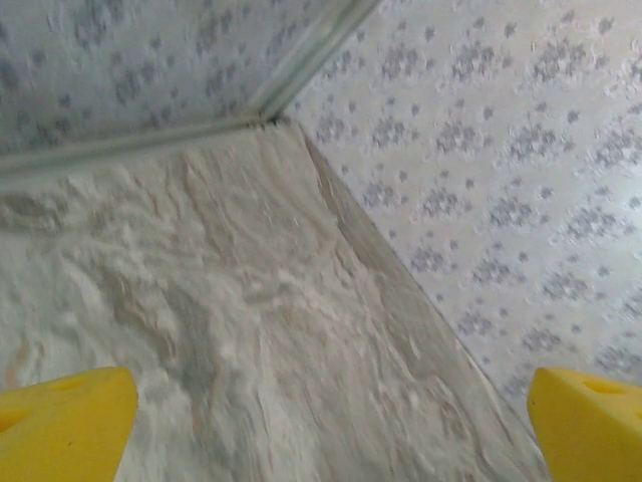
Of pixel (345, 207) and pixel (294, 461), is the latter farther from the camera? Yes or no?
no
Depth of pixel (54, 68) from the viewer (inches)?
10.9 inches
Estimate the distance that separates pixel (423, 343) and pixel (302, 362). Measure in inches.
8.4 inches
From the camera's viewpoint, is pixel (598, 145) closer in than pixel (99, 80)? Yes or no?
no
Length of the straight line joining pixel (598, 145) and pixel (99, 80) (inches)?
19.4 inches
